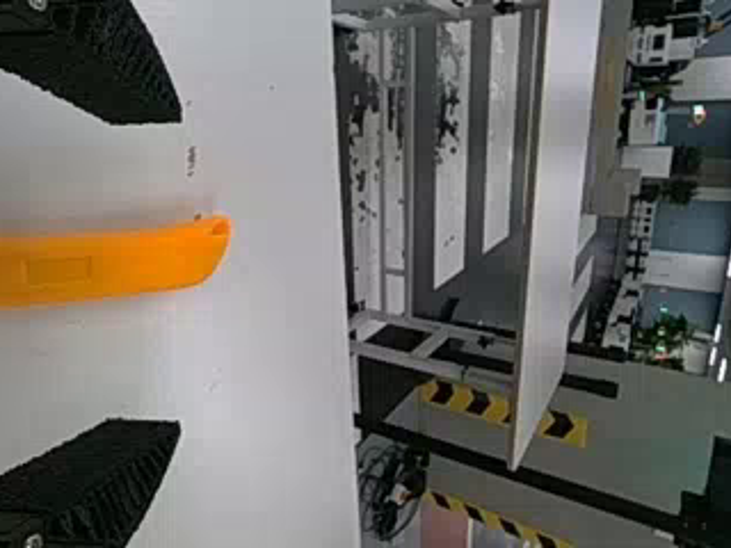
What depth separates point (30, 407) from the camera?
21.3 centimetres

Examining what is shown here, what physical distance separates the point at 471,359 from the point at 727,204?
1095.7cm

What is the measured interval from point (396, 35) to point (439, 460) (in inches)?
79.98

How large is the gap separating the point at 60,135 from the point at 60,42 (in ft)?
0.247

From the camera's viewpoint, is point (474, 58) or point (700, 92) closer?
point (474, 58)

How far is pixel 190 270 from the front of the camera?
0.812ft

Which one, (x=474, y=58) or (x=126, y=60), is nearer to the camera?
(x=126, y=60)

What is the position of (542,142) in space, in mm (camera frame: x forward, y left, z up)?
(946, -340, 253)

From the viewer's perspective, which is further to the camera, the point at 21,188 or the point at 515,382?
the point at 515,382

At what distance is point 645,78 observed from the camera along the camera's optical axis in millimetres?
7815

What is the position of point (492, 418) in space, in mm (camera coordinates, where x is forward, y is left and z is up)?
(2296, -588, -674)

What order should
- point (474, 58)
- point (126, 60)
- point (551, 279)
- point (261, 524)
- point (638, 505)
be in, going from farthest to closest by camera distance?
point (474, 58)
point (638, 505)
point (551, 279)
point (261, 524)
point (126, 60)

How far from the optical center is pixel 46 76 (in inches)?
6.40

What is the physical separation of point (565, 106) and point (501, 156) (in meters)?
2.139

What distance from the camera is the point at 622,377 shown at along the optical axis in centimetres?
247.7

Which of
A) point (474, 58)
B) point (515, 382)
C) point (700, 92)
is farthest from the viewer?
point (700, 92)

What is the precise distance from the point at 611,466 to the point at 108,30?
94.62 inches

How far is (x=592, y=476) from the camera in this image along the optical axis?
212.1 centimetres

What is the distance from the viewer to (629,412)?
7.430 ft

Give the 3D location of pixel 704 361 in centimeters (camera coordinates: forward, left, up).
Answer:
(974.9, -674.7, -175.3)

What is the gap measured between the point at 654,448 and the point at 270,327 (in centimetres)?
228.3

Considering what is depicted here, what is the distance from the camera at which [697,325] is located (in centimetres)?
1048.9

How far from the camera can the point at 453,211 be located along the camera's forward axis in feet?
8.353
